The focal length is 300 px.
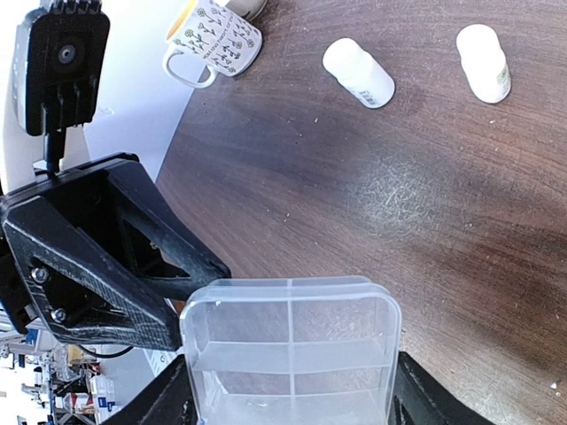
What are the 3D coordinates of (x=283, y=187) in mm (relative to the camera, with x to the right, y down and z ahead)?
(-4, -22, 287)

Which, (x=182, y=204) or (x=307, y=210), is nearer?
(x=307, y=210)

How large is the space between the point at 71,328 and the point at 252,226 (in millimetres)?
219

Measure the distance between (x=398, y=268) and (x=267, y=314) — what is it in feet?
0.45

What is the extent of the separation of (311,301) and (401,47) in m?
0.24

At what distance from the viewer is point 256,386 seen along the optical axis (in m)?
0.08

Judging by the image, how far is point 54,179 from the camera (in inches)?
4.21

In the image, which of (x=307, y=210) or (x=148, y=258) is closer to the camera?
(x=148, y=258)

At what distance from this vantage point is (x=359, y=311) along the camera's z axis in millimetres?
78

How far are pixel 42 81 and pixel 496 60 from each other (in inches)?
8.57

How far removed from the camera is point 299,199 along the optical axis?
26.7cm

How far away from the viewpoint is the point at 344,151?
0.804ft

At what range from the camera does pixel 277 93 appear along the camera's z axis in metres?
0.33

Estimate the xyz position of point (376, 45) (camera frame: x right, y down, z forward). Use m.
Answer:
(0.083, -0.154, 0.245)

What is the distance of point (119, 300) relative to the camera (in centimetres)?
7.9

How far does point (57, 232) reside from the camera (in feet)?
0.27

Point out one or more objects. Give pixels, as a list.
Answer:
- clear organiser box (291,341)

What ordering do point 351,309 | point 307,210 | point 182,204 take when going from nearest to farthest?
point 351,309 → point 307,210 → point 182,204
